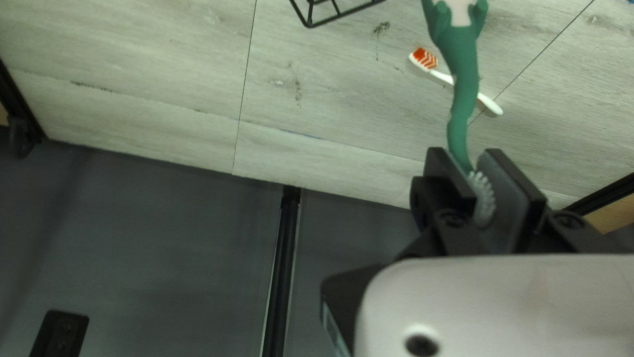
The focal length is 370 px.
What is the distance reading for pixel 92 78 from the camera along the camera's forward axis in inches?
19.03

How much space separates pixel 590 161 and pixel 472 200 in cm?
56.3

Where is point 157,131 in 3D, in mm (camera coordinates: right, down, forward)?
(-248, -73, 571)

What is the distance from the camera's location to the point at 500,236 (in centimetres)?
13.4

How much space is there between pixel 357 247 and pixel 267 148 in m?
0.297

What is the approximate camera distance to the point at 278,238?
29.27 inches

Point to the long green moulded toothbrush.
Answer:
(463, 70)

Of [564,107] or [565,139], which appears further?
[565,139]

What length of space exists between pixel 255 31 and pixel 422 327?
0.391 m

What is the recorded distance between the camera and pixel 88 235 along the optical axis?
2.037ft

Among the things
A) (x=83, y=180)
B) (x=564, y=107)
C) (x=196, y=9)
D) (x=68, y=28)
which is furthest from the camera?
(x=83, y=180)

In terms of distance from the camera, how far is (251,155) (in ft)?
1.999

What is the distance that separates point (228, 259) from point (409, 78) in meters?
0.463

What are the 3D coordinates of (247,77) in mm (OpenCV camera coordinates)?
(-87, -126, 460)

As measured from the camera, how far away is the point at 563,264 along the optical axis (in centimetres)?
8.0

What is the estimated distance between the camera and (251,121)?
0.533 m

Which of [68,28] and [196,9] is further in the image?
[68,28]

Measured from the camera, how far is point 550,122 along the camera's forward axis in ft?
1.600
